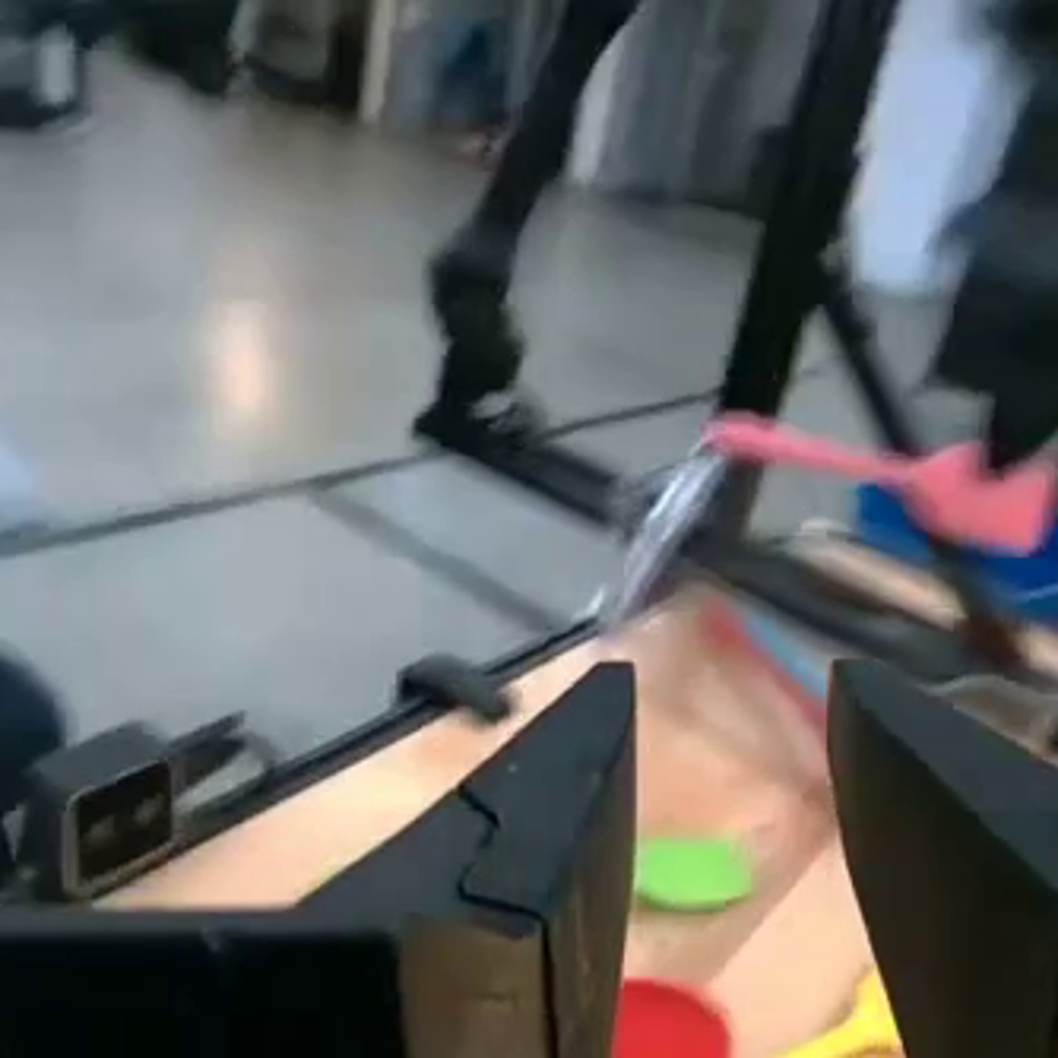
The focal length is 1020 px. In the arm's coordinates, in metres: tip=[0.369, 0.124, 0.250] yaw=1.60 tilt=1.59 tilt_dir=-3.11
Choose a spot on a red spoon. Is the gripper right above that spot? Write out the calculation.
Red spoon: pixel (669, 1040)
Where the gripper would land: below the picture
Offset right in the picture ≈ 0.054 m
Offset up in the picture ≈ 0.172 m
Picture right, in the arm's axes = (cos(yaw), sin(yaw)) = (cos(1.60), sin(1.60)) = (-0.029, 1.000)
Picture up, in the arm's axes = (-sin(yaw), cos(yaw)) = (-1.000, -0.029)
Move = offset right × picture right + offset up × picture up = 0.054 × (-0.029, 1.000) + 0.172 × (-1.000, -0.029) = (-0.174, 0.049) m
Goal = tip + move = (0.369, 0.124) + (-0.174, 0.049) = (0.195, 0.173) m
Length of the move = √((-0.174)² + 0.049²) = 0.181 m
Lined up (within 0.02 m)? 0.181 ≥ 0.02, so no
